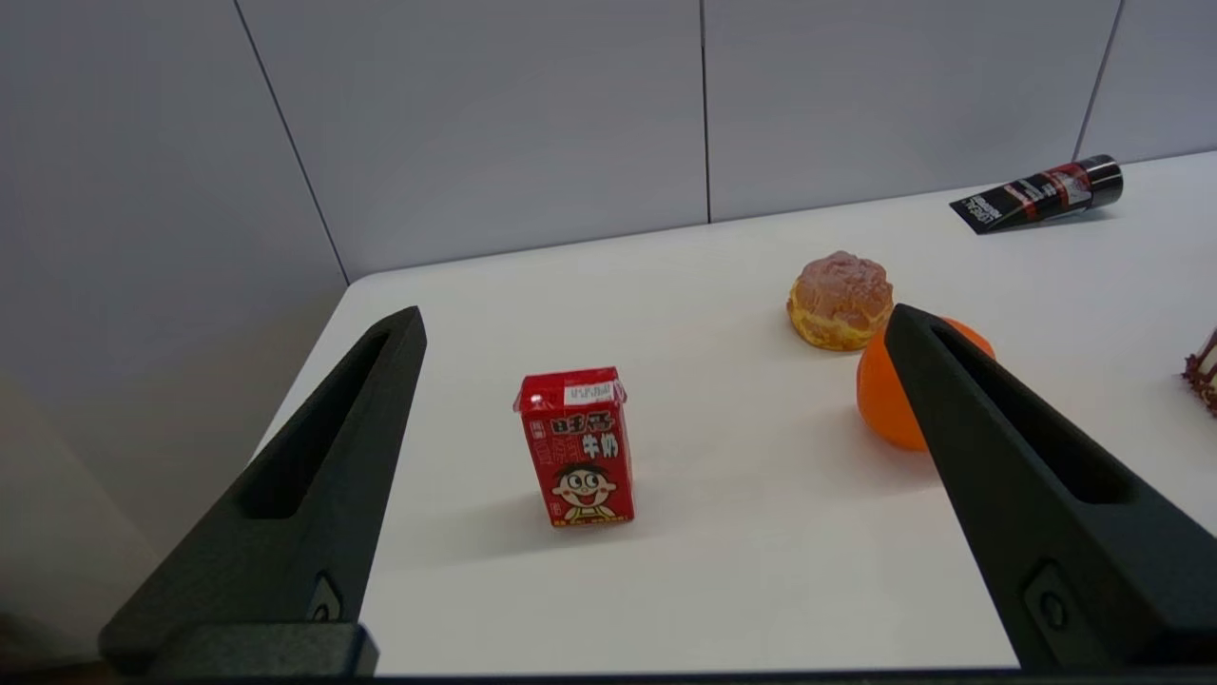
Is the red milk carton at (x=568, y=402) too wide for fingers limited to a 2 centimeters opening? Yes
To get to the orange at (x=885, y=410) in this view, which way must the red milk carton at (x=568, y=402) slide, left or right? Right
